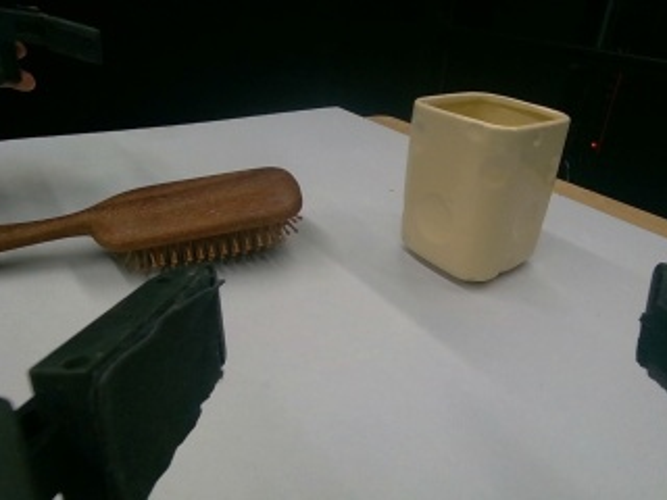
(1) If the image were rotated by two quarter turns, would the cup sit on the left or right?
Solution: left
(2) Does the cup fall inside the left half of the frame?
Solution: no
